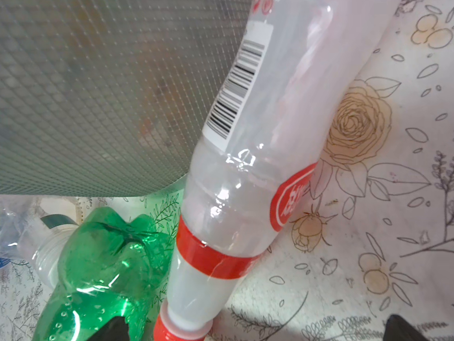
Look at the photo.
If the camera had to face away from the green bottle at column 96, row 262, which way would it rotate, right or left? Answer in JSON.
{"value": "right"}
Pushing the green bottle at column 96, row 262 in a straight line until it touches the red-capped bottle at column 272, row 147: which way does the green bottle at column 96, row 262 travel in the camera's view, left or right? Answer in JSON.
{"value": "right"}
